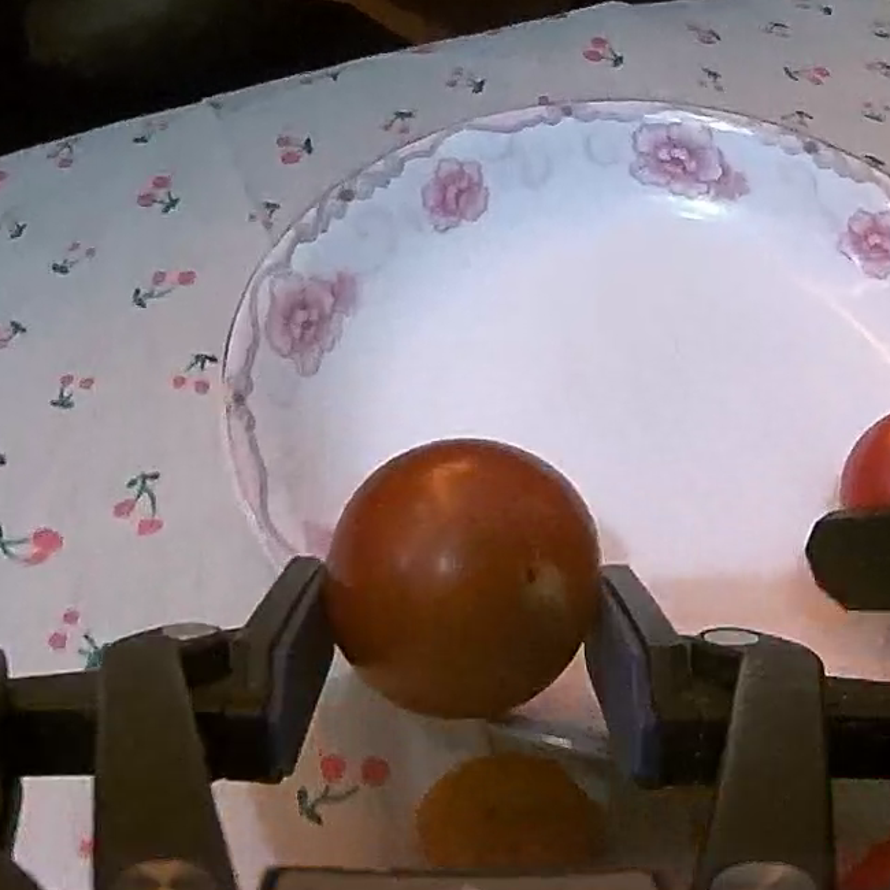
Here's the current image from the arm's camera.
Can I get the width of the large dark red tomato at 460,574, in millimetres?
37 millimetres
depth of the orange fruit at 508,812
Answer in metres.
0.155 metres
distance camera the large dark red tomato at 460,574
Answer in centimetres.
12.6 centimetres
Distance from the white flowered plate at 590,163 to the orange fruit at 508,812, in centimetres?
17.6 centimetres
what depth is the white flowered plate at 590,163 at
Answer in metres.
0.274 metres
